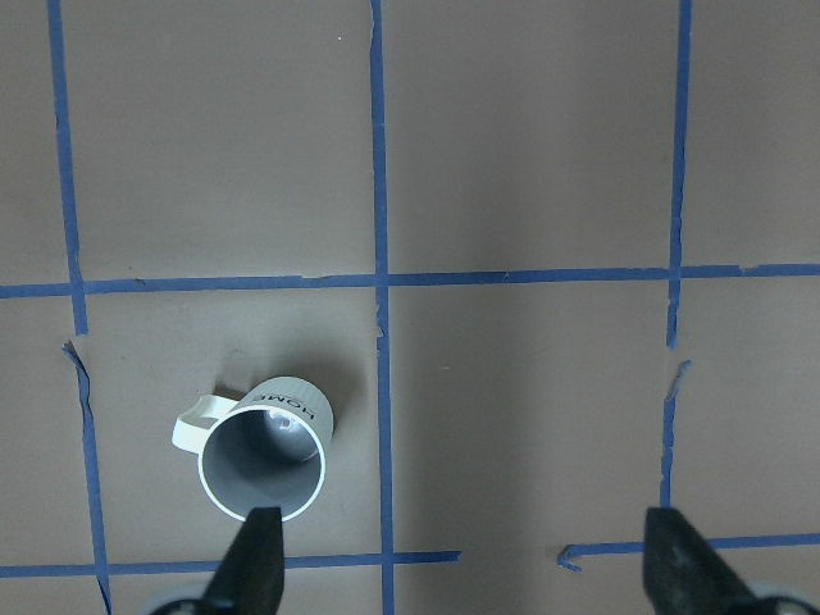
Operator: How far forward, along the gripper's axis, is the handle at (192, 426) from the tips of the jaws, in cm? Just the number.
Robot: 25.4
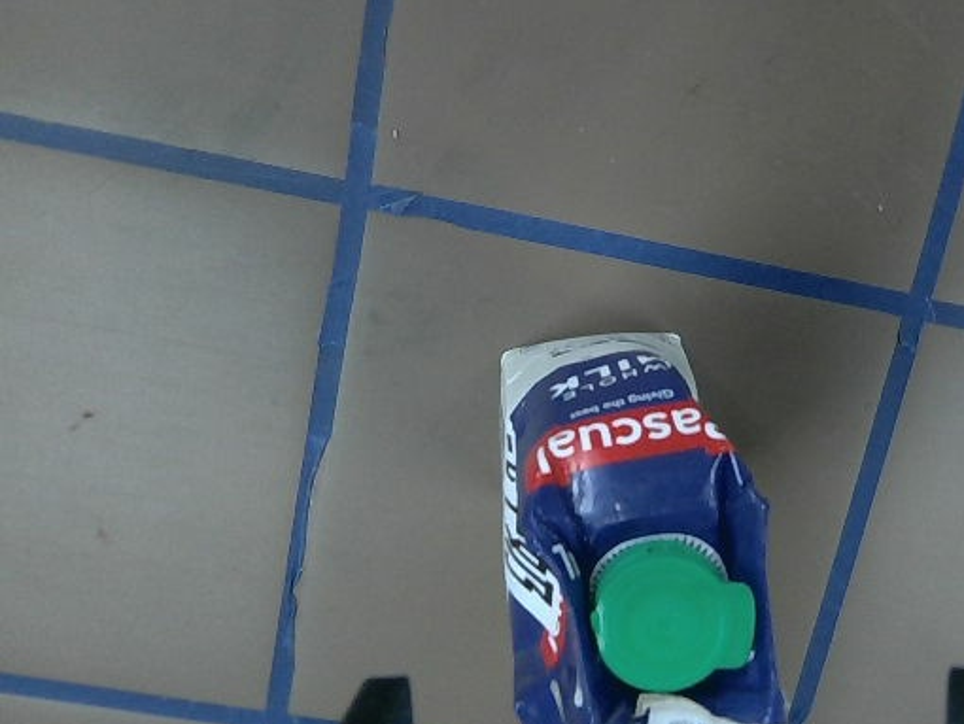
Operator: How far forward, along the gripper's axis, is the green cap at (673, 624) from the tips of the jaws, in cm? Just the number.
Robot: 2.9
